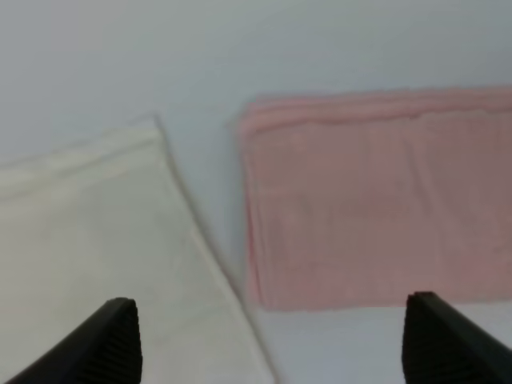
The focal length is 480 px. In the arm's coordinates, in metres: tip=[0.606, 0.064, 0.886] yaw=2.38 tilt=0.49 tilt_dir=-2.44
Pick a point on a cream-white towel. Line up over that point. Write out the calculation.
Cream-white towel: pixel (96, 241)
Where the gripper would land: (250, 271)
Offset right in the picture ~ -0.089 m
Offset up in the picture ~ 0.018 m
Picture right, in the arm's axes = (cos(yaw), sin(yaw)) = (cos(2.38), sin(2.38)) = (-0.724, 0.690)
Picture up, in the arm's axes = (-sin(yaw), cos(yaw)) = (-0.690, -0.724)
Move = offset right * picture right + offset up * picture up = -0.089 * (-0.724, 0.690) + 0.018 * (-0.690, -0.724) = (0.052, -0.074) m
Goal = tip + move = (0.606, 0.064) + (0.052, -0.074) = (0.658, -0.010) m
Length of the move = sqrt(0.052**2 + (-0.074)**2) = 0.090 m
Lined up before the move (within 0.02 m)? 0.090 >= 0.02, so no
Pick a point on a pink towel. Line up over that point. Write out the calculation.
Pink towel: pixel (376, 199)
Where the gripper would land: (250, 271)
Offset right in the picture ~ 0.074 m
Offset up in the picture ~ 0.041 m
Picture right, in the arm's axes = (cos(yaw), sin(yaw)) = (cos(2.38), sin(2.38)) = (-0.724, 0.690)
Picture up, in the arm's axes = (-sin(yaw), cos(yaw)) = (-0.690, -0.724)
Move = offset right * picture right + offset up * picture up = 0.074 * (-0.724, 0.690) + 0.041 * (-0.690, -0.724) = (-0.082, 0.021) m
Goal = tip + move = (0.606, 0.064) + (-0.082, 0.021) = (0.524, 0.085) m
Length of the move = sqrt((-0.082)**2 + 0.021**2) = 0.085 m
Lined up before the move (within 0.02 m)? 0.085 >= 0.02, so no
